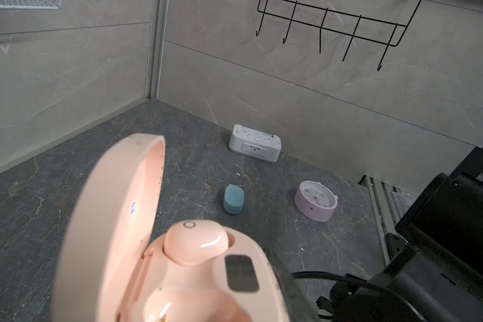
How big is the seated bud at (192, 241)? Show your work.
Actual size ≈ 2.1 cm
Edge pixels: (162, 247), (228, 236)
Size in pixels = √((228 − 162)² + (247 − 236)²) = 67 px
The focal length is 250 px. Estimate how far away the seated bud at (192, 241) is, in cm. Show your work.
Depth = focal length × actual size ÷ size in pixels = 250 × 2.1 ÷ 67 = 7.8 cm
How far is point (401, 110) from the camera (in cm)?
65.5
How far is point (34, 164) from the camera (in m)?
0.50
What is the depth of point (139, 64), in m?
0.82
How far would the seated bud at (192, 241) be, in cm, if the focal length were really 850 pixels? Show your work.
Depth = focal length × actual size ÷ size in pixels = 850 × 2.1 ÷ 67 = 26.6 cm
